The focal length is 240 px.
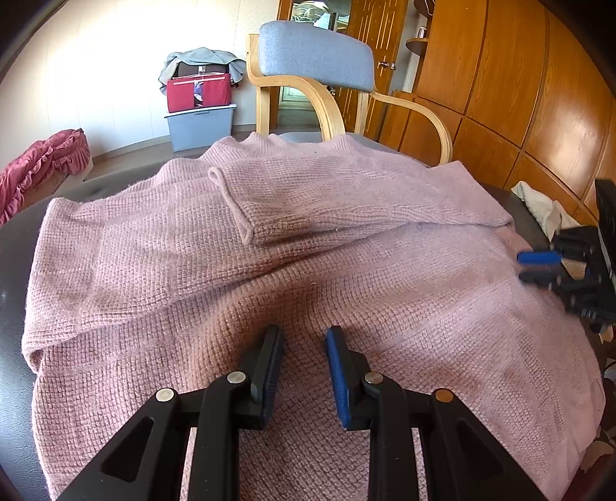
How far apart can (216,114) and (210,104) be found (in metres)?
0.104

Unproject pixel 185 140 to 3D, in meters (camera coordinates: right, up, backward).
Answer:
(-0.941, 1.003, -1.489)

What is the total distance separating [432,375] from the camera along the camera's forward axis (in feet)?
0.381

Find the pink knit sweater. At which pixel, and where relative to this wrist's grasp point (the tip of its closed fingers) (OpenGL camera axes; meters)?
(216,270), offset (-0.059, 0.034, -0.020)

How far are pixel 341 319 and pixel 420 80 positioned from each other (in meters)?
1.543

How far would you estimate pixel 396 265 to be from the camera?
0.179 metres

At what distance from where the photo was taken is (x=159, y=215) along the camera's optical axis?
0.185 meters

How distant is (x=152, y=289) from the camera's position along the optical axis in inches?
5.33

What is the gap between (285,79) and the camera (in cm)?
36.9

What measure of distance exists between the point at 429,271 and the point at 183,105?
1.902 meters

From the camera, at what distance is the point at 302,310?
0.142 m

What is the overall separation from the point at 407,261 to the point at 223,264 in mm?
143

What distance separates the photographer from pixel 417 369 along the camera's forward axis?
4.72 inches

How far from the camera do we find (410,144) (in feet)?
4.023

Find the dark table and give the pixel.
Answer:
[15,270]

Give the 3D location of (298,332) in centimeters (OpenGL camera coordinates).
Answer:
(-0.4, -3.5, -13.0)

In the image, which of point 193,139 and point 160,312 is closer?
point 160,312

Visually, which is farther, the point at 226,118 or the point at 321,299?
the point at 226,118

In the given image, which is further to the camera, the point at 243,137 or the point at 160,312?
the point at 243,137
